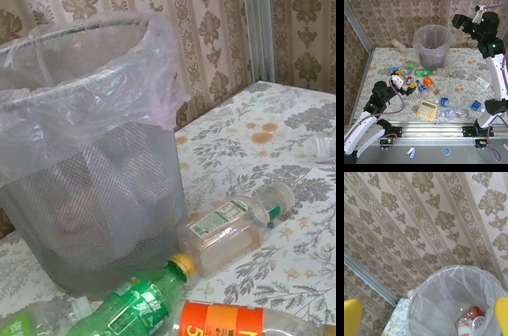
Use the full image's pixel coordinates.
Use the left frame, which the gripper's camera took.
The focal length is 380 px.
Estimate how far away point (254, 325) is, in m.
0.340
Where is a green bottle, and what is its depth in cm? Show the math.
Pixel: (122, 316)
Edge pixels: (116, 291), (151, 333)
Apparent size = sqrt((151 - 116)^2 + (333 - 291)^2) = 55 px
True size ≈ 5.7 cm
Depth = focal length * true size / apparent size = 380 * 5.7 / 55 = 39.4 cm
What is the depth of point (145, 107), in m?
0.352
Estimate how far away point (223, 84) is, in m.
0.907
